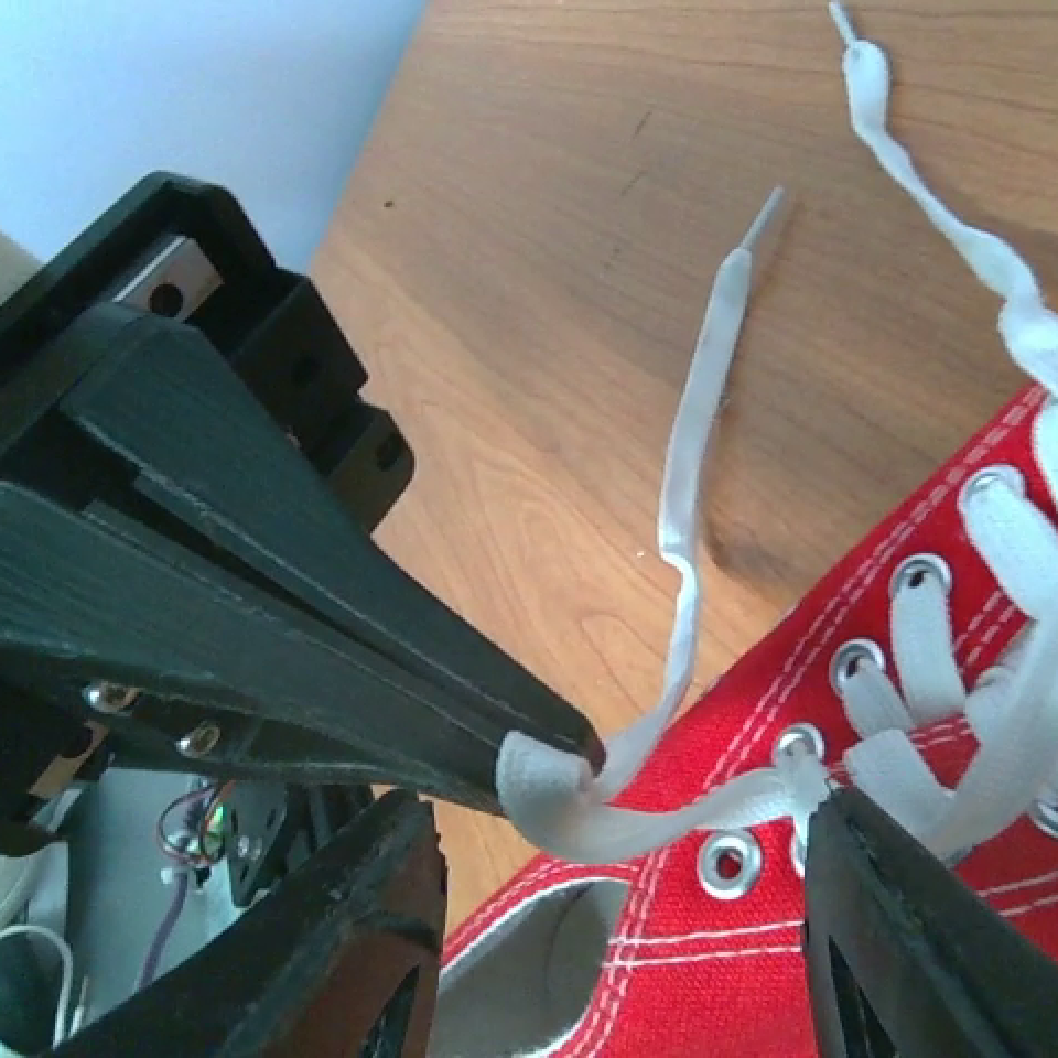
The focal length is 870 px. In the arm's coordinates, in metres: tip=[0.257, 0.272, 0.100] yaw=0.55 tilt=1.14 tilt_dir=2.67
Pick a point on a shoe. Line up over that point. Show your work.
Shoe: pixel (1054, 666)
Spot straight below the gripper: (1016, 872)
Offset right in the picture: about 0.035 m
Offset up in the picture: about 0.019 m
Picture right, in the arm's axes = (cos(yaw), sin(yaw)) = (cos(0.55), sin(0.55)) = (0.853, 0.523)
Picture up, in the arm's axes = (-sin(yaw), cos(yaw)) = (-0.523, 0.853)
Move = offset right * picture right + offset up * picture up = 0.035 * (0.853, 0.523) + 0.019 * (-0.523, 0.853) = (0.020, 0.035) m
Goal = tip + move = (0.257, 0.272) + (0.020, 0.035) = (0.277, 0.307) m
Distance to move = sqrt(0.020^2 + 0.035^2) = 0.040 m
Lined up before moving (within 0.02 m)? 0.040 >= 0.02, so no
